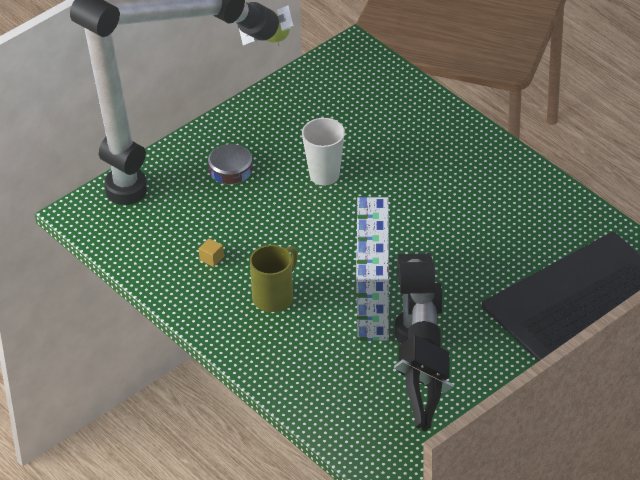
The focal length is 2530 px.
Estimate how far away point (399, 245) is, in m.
4.748
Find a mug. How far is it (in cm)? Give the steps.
Pixel: (272, 277)
Opposite edges: (273, 245), (273, 311)
Apparent span = 311 − 245 = 66 px
Physical span ≈ 12.1 cm
Depth = focal length × physical span ÷ apparent span = 2530 × 12.1 ÷ 66 = 463.8 cm
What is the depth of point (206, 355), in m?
4.562
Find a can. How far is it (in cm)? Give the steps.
Pixel: (230, 164)
Opposite edges: (208, 164), (252, 164)
Apparent span = 252 − 208 = 44 px
Physical span ≈ 8.5 cm
Depth = focal length × physical span ÷ apparent span = 2530 × 8.5 ÷ 44 = 488.8 cm
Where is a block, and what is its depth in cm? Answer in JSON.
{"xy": [211, 252], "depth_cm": 470.1}
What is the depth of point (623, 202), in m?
6.117
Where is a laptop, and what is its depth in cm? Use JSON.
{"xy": [567, 295], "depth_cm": 462.9}
